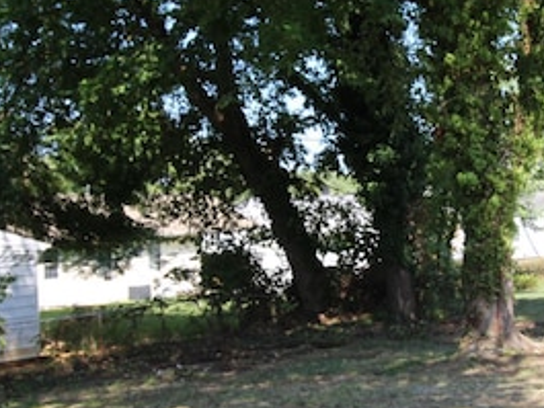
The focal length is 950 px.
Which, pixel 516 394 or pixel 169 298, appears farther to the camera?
pixel 169 298

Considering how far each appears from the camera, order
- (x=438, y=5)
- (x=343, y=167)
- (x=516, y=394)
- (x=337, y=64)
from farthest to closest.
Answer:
(x=343, y=167) → (x=337, y=64) → (x=438, y=5) → (x=516, y=394)

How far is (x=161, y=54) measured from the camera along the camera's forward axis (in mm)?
15423

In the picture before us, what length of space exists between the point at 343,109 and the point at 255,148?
72.3 inches

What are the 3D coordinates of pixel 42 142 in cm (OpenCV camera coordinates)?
(-414, -112, 1789)

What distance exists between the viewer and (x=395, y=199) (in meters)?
18.0

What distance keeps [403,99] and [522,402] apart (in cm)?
649

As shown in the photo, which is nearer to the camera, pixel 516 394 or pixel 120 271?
pixel 516 394

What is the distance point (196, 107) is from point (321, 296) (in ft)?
14.8

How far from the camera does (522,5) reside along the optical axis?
12852 mm

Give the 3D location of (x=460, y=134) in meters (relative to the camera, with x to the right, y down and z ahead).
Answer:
(2.54, -0.94, 12.66)

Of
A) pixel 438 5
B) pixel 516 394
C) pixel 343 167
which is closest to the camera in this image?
pixel 516 394

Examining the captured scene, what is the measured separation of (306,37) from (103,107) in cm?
405

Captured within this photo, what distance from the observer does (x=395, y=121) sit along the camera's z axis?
1573 cm

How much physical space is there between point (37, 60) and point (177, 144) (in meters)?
3.01

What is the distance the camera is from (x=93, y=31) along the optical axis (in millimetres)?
16386

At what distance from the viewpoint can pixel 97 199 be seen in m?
18.9

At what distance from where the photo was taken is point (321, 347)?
16066 millimetres

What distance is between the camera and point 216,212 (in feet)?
64.0

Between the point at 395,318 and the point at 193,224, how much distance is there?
455 centimetres

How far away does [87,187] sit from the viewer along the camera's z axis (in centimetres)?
1883

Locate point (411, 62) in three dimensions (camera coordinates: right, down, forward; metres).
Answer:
(2.14, -2.17, 14.48)
